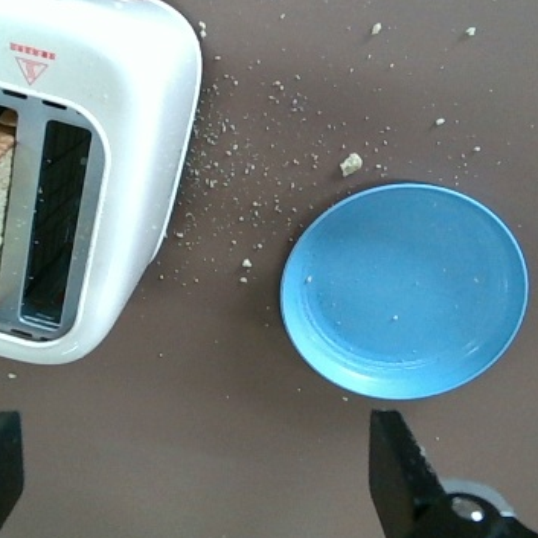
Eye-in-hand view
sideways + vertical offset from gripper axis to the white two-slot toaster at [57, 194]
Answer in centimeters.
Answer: Left 9.9 centimeters / up 4.8 centimeters.
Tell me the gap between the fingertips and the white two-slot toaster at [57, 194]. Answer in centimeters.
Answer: Approximately 23.0 centimeters.
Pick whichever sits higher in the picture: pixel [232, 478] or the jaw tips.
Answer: The jaw tips.
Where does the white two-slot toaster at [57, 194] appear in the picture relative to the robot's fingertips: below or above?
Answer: Above.
